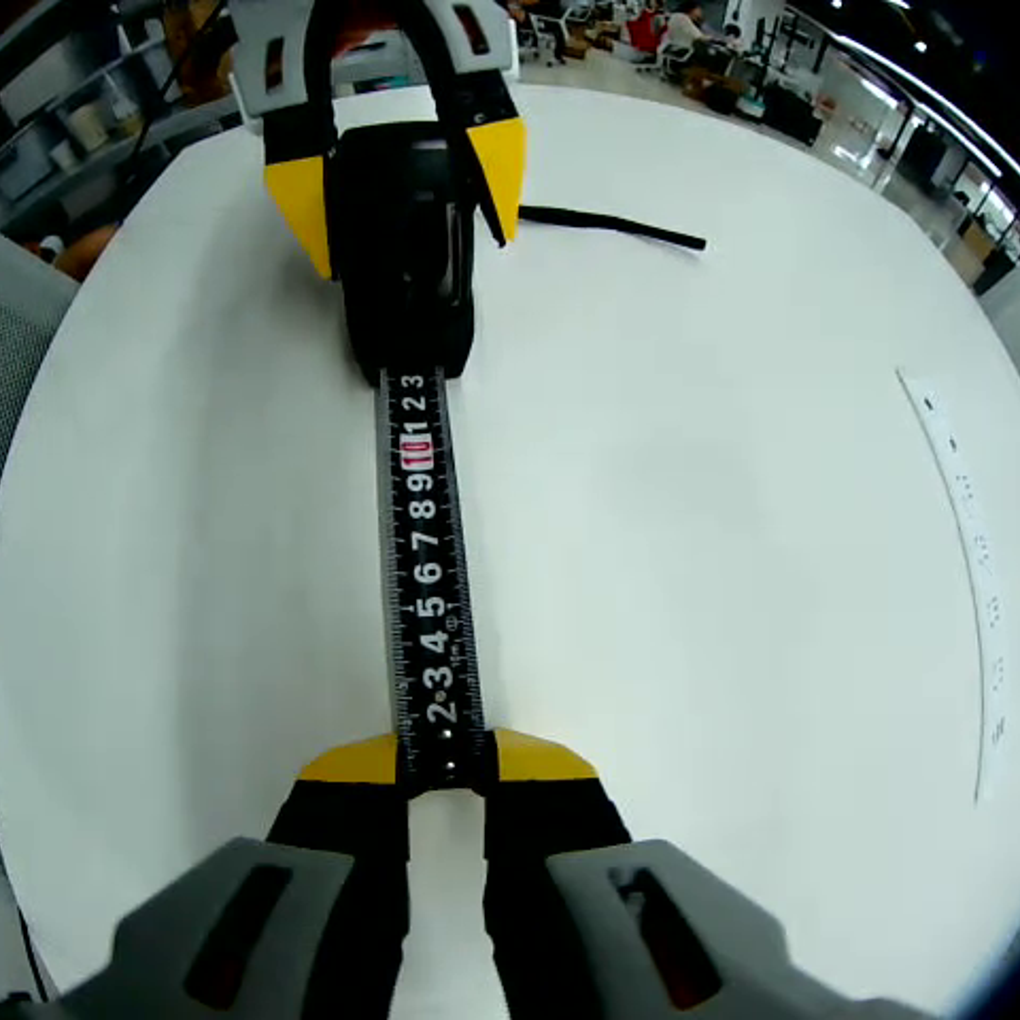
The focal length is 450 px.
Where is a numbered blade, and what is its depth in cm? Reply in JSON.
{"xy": [438, 712], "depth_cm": 11.3}
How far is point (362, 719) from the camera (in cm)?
12.6
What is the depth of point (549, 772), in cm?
8.1
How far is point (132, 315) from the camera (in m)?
0.195
